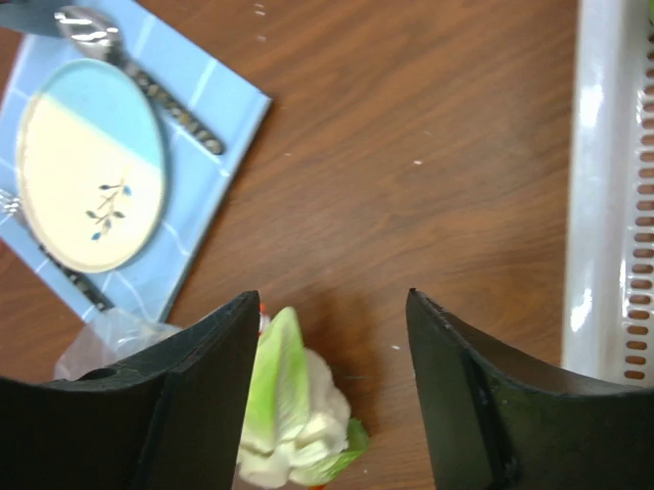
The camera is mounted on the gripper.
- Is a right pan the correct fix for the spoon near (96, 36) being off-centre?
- No
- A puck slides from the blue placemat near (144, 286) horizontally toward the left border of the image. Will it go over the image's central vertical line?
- No
